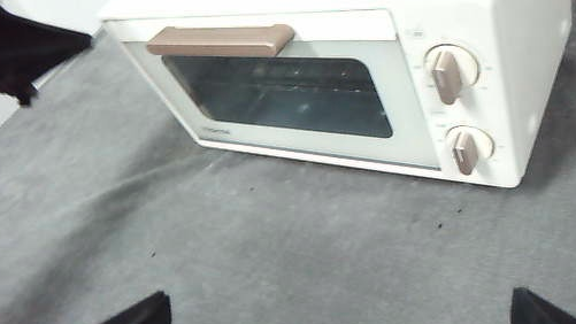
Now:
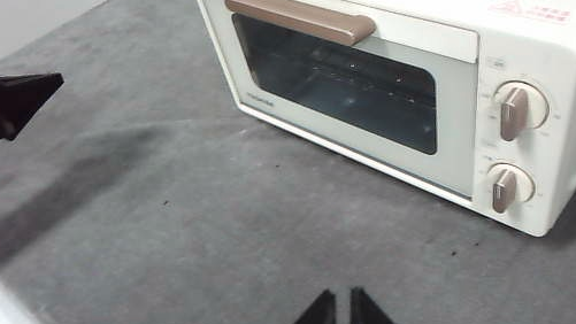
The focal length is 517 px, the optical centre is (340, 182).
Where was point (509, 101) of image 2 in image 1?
[438, 67]
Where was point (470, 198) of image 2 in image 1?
[439, 168]
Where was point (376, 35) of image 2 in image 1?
[297, 38]
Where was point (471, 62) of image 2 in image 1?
[393, 39]
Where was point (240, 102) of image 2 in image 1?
[199, 138]
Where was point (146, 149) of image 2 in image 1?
[123, 209]
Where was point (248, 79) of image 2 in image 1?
[199, 115]
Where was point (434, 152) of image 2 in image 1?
[391, 134]
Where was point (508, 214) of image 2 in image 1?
[478, 173]
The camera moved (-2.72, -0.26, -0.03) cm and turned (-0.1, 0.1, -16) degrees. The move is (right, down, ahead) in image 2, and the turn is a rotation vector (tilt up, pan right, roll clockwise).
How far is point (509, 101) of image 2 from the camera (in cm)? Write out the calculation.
Match in image 1: (438, 67)
Lens distortion: small
Without the rotation = (438, 67) rotated by (0.1, -0.1, 16) degrees = (465, 97)
Shift in x = 465 − 509 = -44 px
Pixels from centre = 465 − 340 = 125 px
Depth = (focal length × move right − pixels from centre × move ahead) / shift = (517 × (-2.72) − 125 × (-0.03)) / (-44) = (-1406.24 − (-3.75)) / (-44) = -1402.49 / (-44) = 31.9 cm
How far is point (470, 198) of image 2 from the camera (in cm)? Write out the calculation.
Match in image 1: (439, 168)
Lens distortion: small
Without the rotation = (439, 168) rotated by (0.1, -0.1, 16) degrees = (438, 195)
Shift in x = 438 − 470 = -32 px
Pixels from centre = 438 − 340 = 98 px
Depth = (focal length × move right − pixels from centre × move ahead) / shift = (517 × (-2.72) − 98 × (-0.03)) / (-32) = (-1406.24 − (-2.94)) / (-32) = -1403.3 / (-32) = 43.9 cm
